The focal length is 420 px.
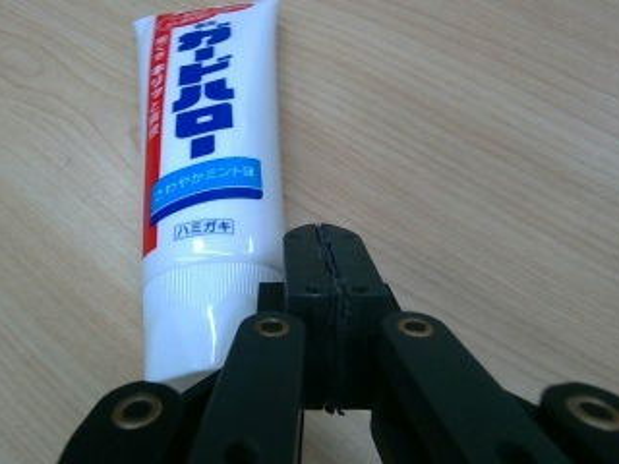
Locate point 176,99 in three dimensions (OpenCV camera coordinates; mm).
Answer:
(-42, -42, 131)

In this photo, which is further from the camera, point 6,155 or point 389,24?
point 389,24

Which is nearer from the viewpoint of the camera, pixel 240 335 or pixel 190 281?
pixel 240 335

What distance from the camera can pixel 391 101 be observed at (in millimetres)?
169

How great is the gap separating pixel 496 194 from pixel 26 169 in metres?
0.17

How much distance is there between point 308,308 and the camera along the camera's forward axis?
3.10 inches

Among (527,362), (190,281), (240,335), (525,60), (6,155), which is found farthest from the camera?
(525,60)

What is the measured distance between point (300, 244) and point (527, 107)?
4.98 inches

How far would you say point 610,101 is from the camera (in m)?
0.17

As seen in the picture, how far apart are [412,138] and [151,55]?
0.10 metres

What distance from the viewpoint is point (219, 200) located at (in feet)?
0.38

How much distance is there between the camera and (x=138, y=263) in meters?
0.14

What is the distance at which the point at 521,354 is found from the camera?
0.13 metres

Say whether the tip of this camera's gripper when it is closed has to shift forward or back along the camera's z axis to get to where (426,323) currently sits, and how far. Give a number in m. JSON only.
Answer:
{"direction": "back", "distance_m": 0.038}

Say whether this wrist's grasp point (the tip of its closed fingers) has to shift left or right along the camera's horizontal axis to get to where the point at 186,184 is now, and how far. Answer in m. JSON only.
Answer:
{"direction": "left", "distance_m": 0.036}

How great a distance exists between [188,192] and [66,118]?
83 millimetres

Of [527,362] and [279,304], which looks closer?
[279,304]

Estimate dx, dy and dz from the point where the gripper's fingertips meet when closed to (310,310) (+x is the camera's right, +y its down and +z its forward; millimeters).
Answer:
(-1, 6, -34)

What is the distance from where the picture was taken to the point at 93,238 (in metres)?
0.14

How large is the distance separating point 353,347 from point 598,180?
0.428 ft

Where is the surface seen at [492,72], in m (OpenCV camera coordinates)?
(0.075, -0.066, 0.178)

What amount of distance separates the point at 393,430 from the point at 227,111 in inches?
3.88

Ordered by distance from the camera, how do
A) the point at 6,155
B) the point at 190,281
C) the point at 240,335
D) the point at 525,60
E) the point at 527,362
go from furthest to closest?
the point at 525,60 > the point at 6,155 > the point at 527,362 > the point at 190,281 > the point at 240,335

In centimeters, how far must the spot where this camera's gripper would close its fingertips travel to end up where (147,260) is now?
4.7

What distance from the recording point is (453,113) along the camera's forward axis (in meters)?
0.17

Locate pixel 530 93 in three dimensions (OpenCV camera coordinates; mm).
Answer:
(88, -55, 174)

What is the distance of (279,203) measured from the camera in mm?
117
